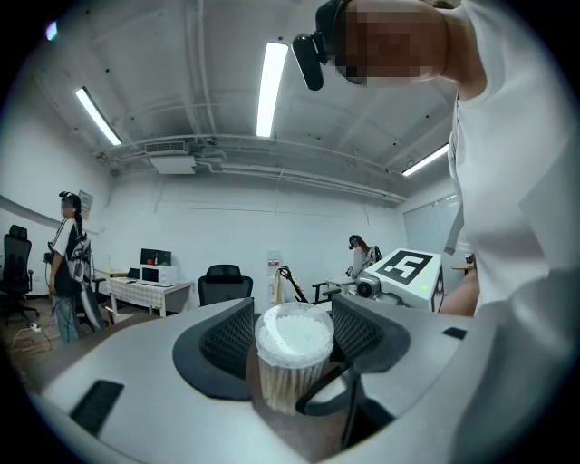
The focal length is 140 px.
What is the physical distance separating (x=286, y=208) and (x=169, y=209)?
98.71 inches

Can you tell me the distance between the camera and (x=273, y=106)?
1.283 m

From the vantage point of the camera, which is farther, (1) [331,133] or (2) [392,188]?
(2) [392,188]

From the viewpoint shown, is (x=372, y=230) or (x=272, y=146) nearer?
(x=272, y=146)

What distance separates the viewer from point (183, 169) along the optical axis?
2192mm

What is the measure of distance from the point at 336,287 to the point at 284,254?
1.237 m

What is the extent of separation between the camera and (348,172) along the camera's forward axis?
133.51 inches

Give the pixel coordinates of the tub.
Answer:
[287, 381]

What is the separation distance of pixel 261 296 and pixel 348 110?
3955 mm

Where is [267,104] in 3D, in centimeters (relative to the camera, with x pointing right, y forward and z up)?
(-28.6, 125.4, 146.4)

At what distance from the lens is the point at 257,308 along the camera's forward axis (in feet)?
7.634

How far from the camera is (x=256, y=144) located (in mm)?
2582

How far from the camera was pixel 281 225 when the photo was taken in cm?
282.3

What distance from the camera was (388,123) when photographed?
7.080 ft

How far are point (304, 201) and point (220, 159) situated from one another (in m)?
1.942

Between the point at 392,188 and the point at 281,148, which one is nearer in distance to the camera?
the point at 281,148

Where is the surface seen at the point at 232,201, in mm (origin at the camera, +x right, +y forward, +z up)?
(-1237, 2669, 589)

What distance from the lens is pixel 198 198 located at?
2.496m
